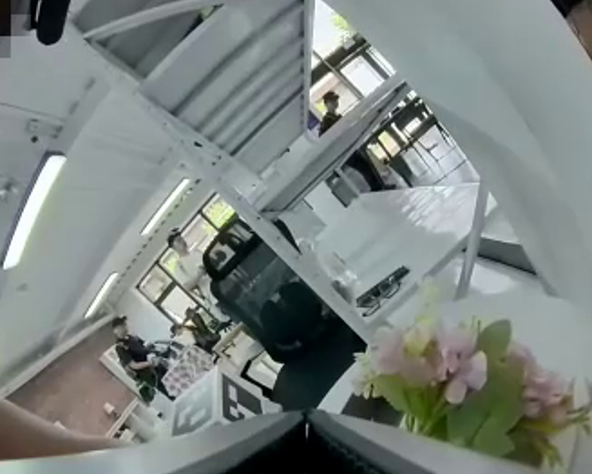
Operator: Using depth, how far is the point at column 171, row 284 from the point at column 299, row 116? In cm, please.
Robot: 374
Operator: In this picture, how far from the camera is the point at column 299, row 116? In cm, please.
Robot: 196
Operator: In this picture, how far from the camera is the point at column 172, row 219? In cm, please.
Robot: 445
Operator: I need to know if the point at column 66, row 223 is closer than 700 centimetres to the camera. Answer yes or no.
Robot: yes
Operator: Given the point at column 283, row 196 and the point at column 509, row 138, return the one closer to the camera.
Robot: point at column 509, row 138
